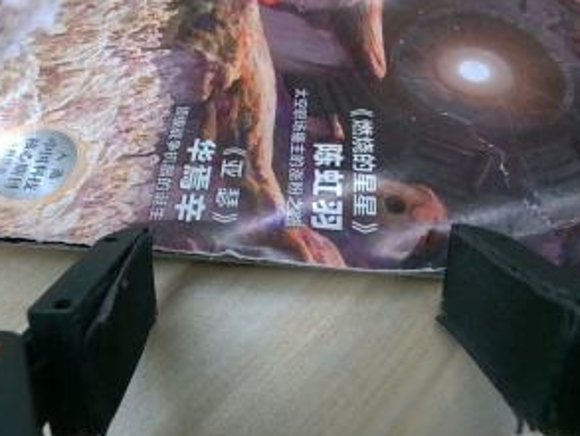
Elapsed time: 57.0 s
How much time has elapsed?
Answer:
The elapsed time is 57.0 s.
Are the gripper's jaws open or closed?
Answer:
Open
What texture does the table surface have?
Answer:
It has a light, streaky wood grain.
I'd like the distance from the camera to the surface at [58, 149]. (Unit: centimetres) Tell me briefly.
Answer:
I'd estimate 12.0 centimetres.
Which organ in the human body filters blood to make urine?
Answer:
The kidney
Can you see whether the surface at [90, 270] or the magazine at pixel [321, 109] is farther from the camera? Tell me briefly.
Answer:
The magazine at pixel [321, 109] is the farther one.
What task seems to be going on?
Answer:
Possibly gripping or moving a magazine
Does the camera see the surface at [276, 411] from a shorter distance than the surface at [416, 106]? True or false?
Answer:
true
Checking: how far is the surface at [301, 207] from my camera right now (centimetres)? Tell me briefly.
Answer:
Somewhere near 10.9 centimetres.
